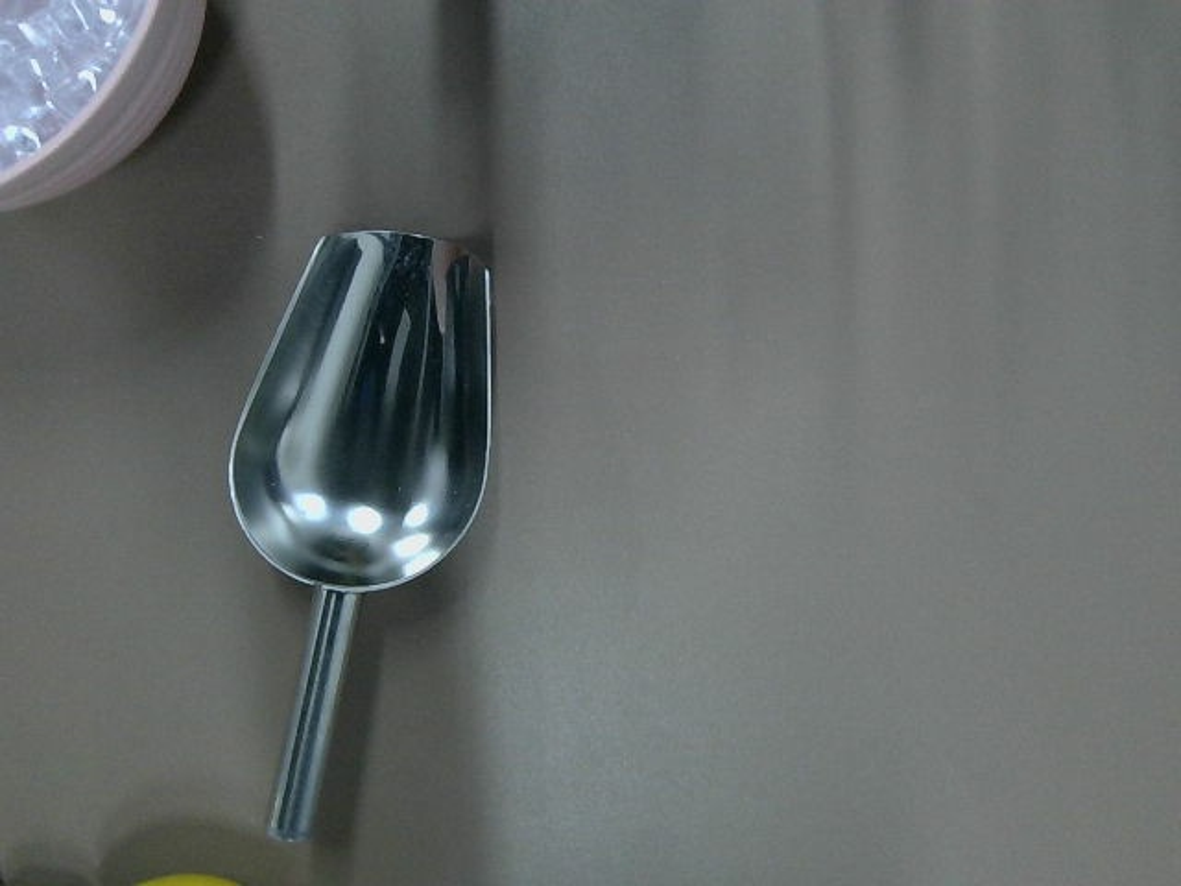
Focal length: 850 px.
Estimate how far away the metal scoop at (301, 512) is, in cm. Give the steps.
Actual span: about 8.2 cm
Endpoints: (231, 481), (426, 568)
Span in the image = sqrt((426 - 231)^2 + (568 - 481)^2) = 214 px
Distance = focal length * actual span / span in the image = 850 * 8.2 / 214 = 32.6 cm
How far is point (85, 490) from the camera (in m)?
0.362
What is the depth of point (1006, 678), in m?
0.375
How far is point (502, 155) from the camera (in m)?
0.359
